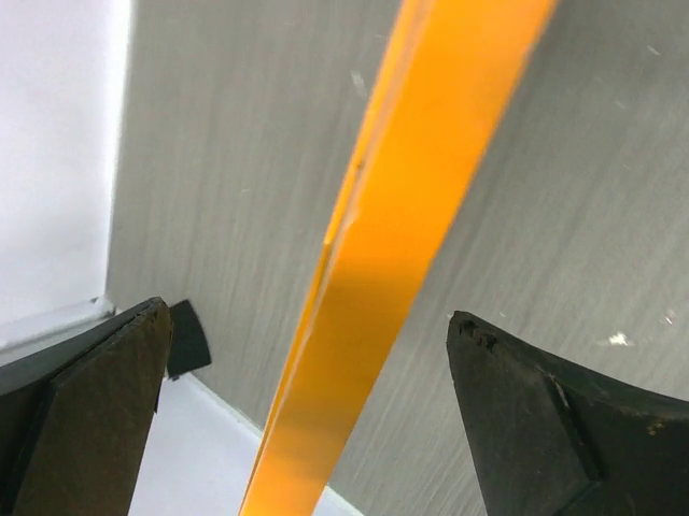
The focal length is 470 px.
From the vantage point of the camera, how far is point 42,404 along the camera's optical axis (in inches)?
2.98

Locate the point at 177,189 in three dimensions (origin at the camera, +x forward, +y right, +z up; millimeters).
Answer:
(573, -211, 86)

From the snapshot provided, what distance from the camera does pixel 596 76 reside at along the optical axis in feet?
1.058

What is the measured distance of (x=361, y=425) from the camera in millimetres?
499

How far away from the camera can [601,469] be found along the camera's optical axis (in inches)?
2.80

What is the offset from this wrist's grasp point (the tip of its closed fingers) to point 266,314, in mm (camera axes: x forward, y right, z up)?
(388, -80, -47)

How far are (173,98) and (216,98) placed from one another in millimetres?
73

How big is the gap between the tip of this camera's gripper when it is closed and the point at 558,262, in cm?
27.5

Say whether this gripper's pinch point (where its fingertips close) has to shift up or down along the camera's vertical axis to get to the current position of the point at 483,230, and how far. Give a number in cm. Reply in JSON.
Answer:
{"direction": "up", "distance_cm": 4.1}

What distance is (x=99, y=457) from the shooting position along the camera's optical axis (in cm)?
9.7

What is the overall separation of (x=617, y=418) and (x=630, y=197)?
311 mm

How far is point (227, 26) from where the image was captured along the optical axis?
1.558 feet

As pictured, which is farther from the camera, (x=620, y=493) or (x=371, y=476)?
(x=371, y=476)

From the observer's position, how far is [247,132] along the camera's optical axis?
1.616 ft

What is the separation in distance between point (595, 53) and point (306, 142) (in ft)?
0.816

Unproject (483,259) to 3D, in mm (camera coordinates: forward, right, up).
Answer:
(391, 114, -1)

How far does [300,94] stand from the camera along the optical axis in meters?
0.446

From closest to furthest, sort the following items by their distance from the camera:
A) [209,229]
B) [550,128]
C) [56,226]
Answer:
[550,128], [209,229], [56,226]

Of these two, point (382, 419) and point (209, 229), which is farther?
point (209, 229)

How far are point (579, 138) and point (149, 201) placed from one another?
0.507 m

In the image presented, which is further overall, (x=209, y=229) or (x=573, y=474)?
(x=209, y=229)

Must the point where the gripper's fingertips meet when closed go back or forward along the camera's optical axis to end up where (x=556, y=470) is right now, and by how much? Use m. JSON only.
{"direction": "back", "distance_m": 0.065}

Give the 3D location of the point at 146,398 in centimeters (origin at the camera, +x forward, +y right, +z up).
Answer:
(12.6, -5.5, -3.9)

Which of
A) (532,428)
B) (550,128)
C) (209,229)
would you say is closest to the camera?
(532,428)

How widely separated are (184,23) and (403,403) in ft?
1.550

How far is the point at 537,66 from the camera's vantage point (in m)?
0.339

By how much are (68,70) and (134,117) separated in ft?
0.290
